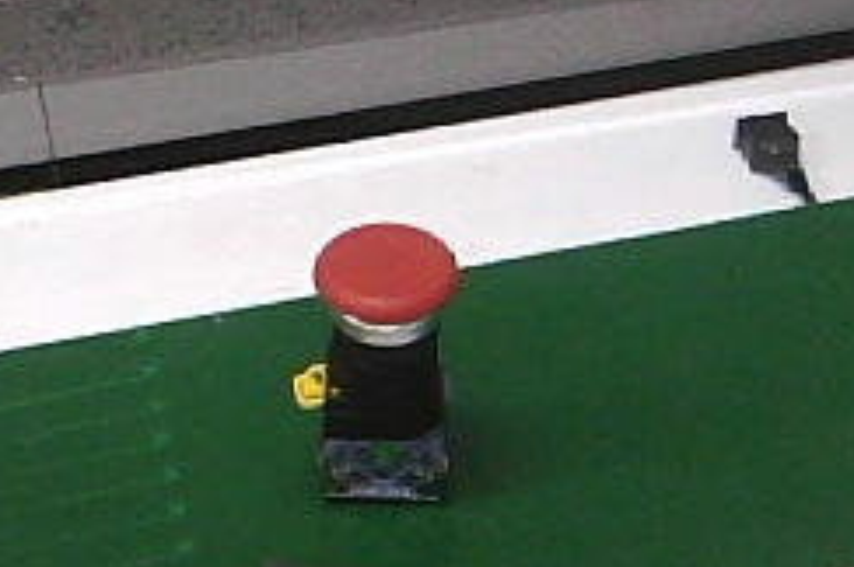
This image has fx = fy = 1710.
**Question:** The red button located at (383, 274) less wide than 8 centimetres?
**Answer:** yes

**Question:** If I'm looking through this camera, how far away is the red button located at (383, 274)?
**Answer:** approx. 44.2 centimetres

